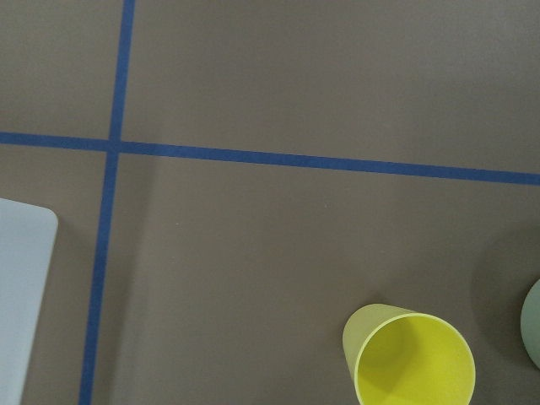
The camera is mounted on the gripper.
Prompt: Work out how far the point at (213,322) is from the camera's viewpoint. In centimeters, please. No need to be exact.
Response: The point at (213,322) sits about 33cm away.

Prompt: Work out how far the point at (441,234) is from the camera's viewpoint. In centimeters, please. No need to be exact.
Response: The point at (441,234) sits about 34cm away.

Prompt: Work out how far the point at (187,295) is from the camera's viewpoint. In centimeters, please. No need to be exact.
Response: The point at (187,295) sits about 33cm away.

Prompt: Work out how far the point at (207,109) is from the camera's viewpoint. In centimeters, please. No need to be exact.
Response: The point at (207,109) sits about 34cm away.

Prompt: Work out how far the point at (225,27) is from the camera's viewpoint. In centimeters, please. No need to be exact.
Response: The point at (225,27) sits about 34cm away.

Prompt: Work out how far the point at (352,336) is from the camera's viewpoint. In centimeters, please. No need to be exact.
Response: The point at (352,336) sits about 29cm away.

